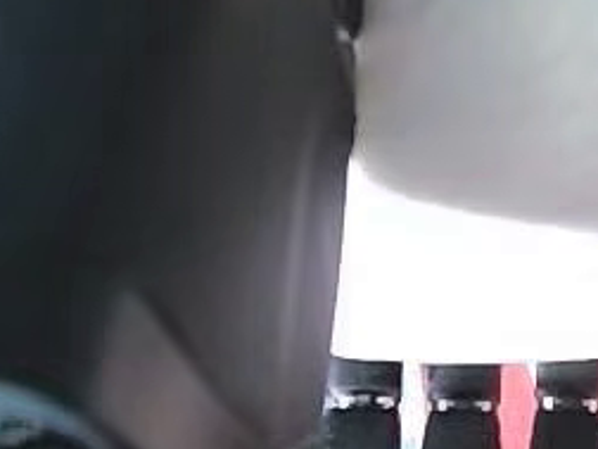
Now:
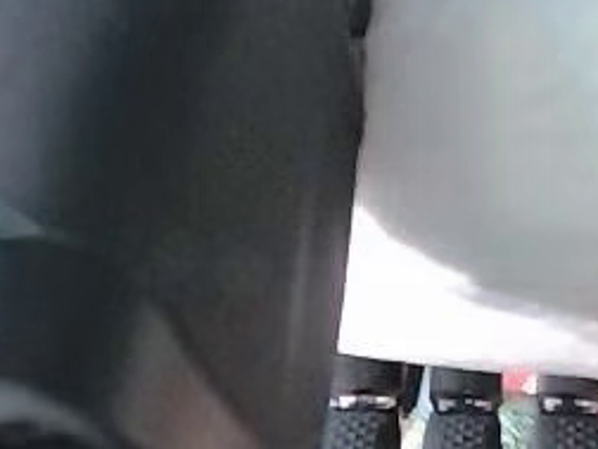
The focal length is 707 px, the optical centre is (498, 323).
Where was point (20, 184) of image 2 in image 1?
moved
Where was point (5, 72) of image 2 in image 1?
moved
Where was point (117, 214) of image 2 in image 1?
on the gripper
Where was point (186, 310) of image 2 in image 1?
on the gripper
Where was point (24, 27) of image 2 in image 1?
moved
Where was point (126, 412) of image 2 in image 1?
on the gripper
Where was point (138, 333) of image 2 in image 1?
on the gripper
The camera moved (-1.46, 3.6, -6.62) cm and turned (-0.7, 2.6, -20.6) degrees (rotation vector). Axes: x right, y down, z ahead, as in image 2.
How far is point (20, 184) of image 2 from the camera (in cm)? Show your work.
Match in image 1: it moved, so can't triangulate
Depth by eye ~ 4.8 cm
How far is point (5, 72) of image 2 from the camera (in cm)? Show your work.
Match in image 1: it moved, so can't triangulate
Depth by eye ~ 5.1 cm
